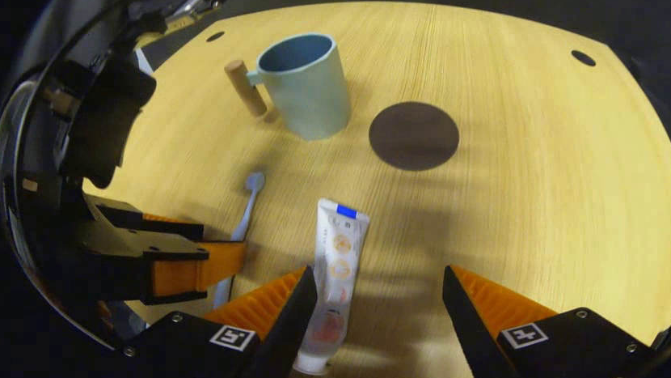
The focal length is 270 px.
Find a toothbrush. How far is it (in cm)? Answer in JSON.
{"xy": [255, 180], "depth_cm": 26.5}
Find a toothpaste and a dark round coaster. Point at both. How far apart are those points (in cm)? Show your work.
Toothpaste: pixel (331, 316), depth ≈ 16.9 cm
Dark round coaster: pixel (414, 131), depth ≈ 27.1 cm
Gap in the image plane ≈ 18.6 cm
Depth gap = 27.1 - 16.9 = 10.2 cm
Total distance = √(gap in the image plane² + depth gap²) = √(18.6² + 10.2²) = 21.2 cm
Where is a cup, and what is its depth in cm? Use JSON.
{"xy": [298, 73], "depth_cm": 19.5}
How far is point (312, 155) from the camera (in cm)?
27.4
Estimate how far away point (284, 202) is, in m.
0.25
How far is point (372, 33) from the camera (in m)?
0.39
